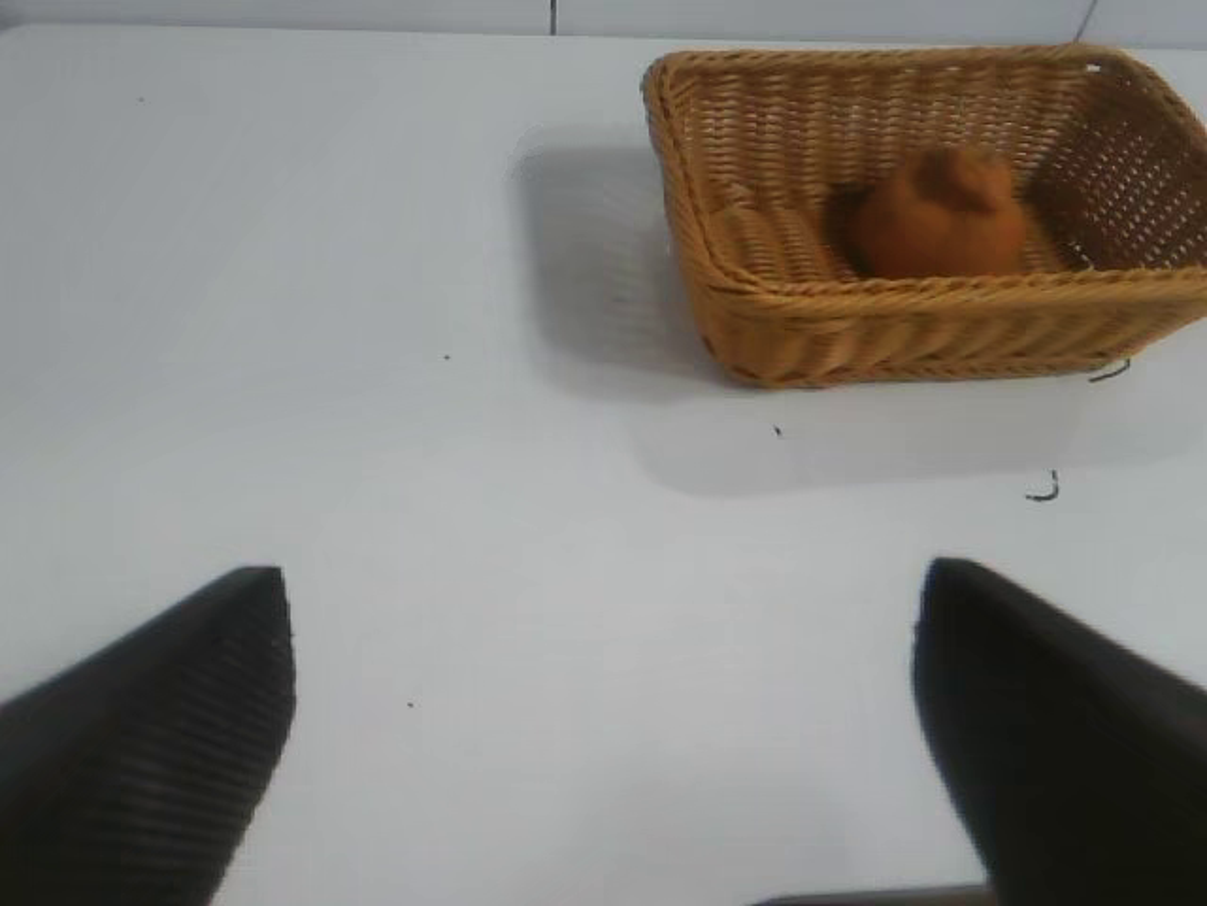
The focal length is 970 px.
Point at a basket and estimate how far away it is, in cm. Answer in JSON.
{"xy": [906, 319], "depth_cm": 41.5}
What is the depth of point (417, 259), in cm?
52.2
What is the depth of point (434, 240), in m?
0.533
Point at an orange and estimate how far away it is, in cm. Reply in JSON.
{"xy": [936, 214], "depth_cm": 47.4}
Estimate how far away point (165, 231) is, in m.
0.519
